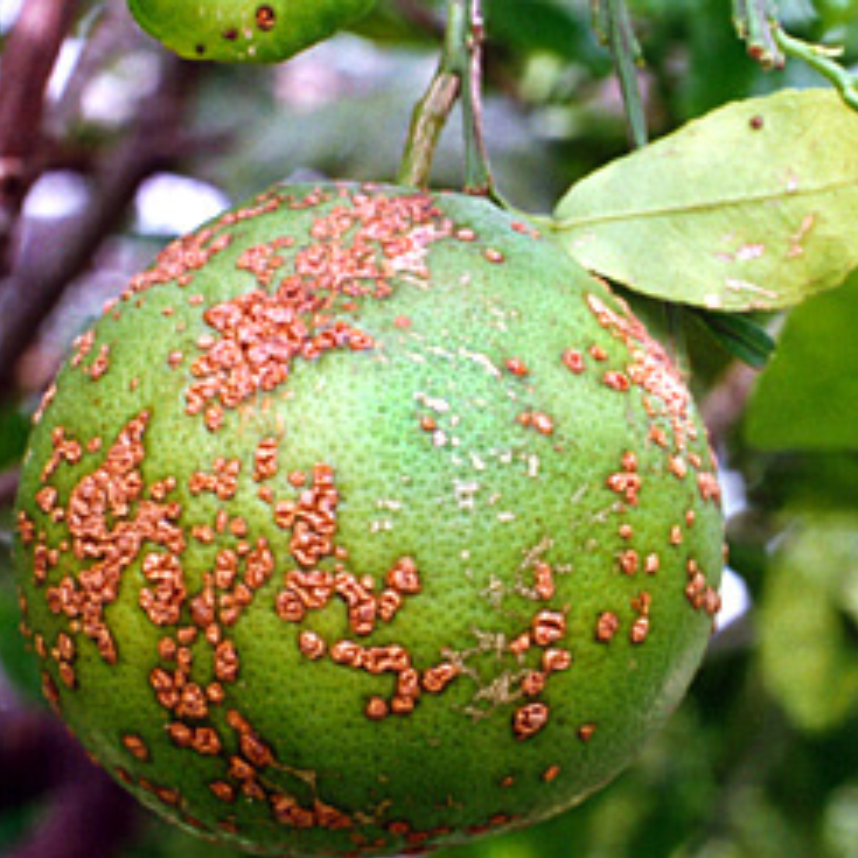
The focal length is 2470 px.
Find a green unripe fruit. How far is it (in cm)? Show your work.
Pixel: (369, 530)
Edge pixels: (19, 558), (712, 495)
Size in pixels = √((712 − 19)² + (558 − 495)²) = 696 px
Physical size ≈ 9.1 cm
Depth = focal length × physical size ÷ size in pixels = 2470 × 9.1 ÷ 696 = 32.3 cm
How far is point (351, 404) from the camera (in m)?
0.32
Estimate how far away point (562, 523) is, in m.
0.32
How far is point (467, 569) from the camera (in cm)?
31.6
